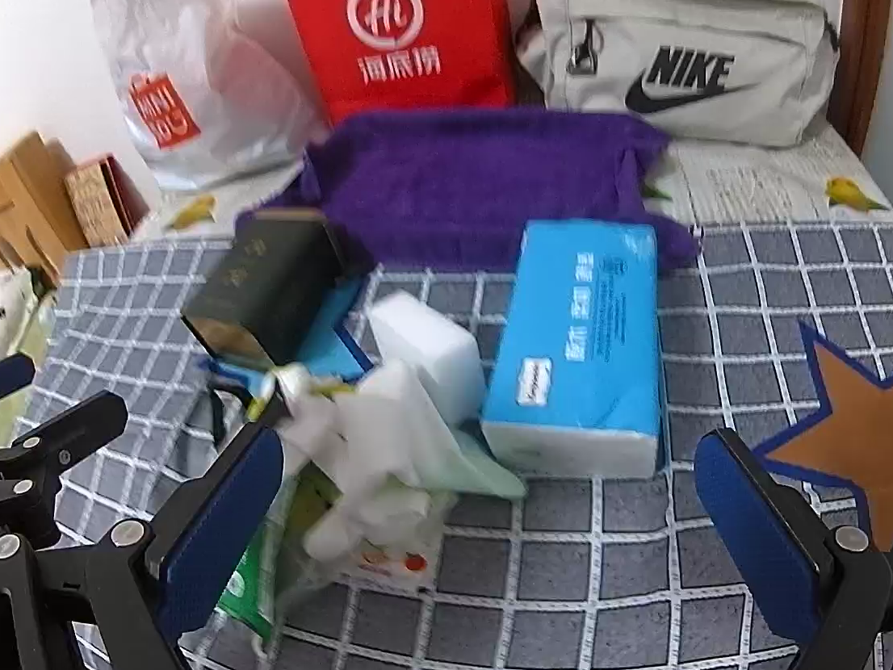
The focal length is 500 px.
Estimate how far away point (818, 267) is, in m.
0.33
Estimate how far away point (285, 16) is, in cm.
58.2
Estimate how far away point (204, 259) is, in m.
0.44
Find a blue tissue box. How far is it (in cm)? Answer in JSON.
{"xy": [573, 399], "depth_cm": 23.6}
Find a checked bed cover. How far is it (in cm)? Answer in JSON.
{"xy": [591, 640], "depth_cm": 19.1}
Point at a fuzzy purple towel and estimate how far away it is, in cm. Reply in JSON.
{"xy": [429, 188], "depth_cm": 47.6}
